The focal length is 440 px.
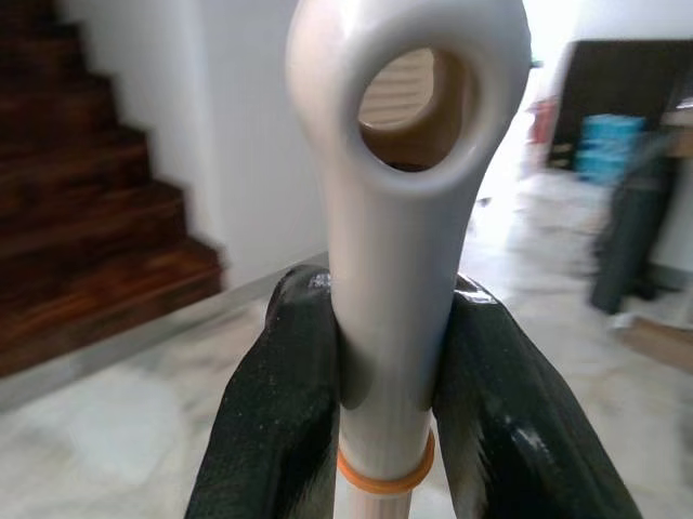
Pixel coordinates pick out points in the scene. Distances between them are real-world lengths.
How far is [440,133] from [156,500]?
0.992 metres

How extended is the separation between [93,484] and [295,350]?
1.034m

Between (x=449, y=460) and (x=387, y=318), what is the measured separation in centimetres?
3.0

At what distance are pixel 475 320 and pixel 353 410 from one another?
0.030 metres

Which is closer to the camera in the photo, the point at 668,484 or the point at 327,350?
the point at 327,350

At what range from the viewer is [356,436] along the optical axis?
0.090 m

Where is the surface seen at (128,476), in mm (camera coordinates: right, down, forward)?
(-447, 437, 879)

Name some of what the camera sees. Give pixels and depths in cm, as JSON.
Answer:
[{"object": "small broom handle", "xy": [402, 216], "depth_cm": 6.0}]

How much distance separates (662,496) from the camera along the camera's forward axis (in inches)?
33.81

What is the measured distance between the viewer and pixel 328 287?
0.077m

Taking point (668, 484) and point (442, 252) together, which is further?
point (668, 484)

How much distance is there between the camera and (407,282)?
6.5 cm

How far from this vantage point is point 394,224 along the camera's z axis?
6.0 centimetres

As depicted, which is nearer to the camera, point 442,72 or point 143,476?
point 442,72

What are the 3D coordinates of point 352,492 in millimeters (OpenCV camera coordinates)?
(0, 56, 104)

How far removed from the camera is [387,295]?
0.217 ft

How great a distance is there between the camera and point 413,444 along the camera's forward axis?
0.092 m

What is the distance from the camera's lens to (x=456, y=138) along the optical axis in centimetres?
6.6
